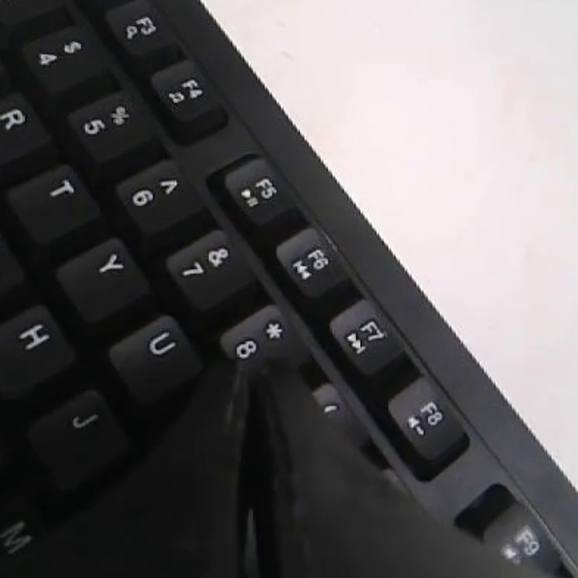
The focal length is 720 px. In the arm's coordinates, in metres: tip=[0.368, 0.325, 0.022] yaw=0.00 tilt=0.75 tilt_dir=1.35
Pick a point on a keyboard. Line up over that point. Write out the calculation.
Keyboard: at (46, 202)
Spot straight below the gripper: (228, 458)
Offset right in the image ~ -0.038 m
Offset up in the image ~ 0.048 m
Image right, in the arm's axes = (cos(yaw), sin(yaw)) = (cos(0.00), sin(0.00)) = (1.000, 0.000)
Image up, in the arm's axes = (-sin(yaw), cos(yaw)) = (0.000, 1.000)
Move = offset right * image right + offset up * image up = -0.038 * (1.000, 0.000) + 0.048 * (0.000, 1.000) = (-0.038, 0.048) m
Target = tip + move = (0.368, 0.325) + (-0.038, 0.048) = (0.330, 0.373) m
Distance to move = sqrt((-0.038)**2 + 0.048**2) = 0.061 m
Lined up before moving (within 0.02 m)? 0.061 >= 0.02, so no
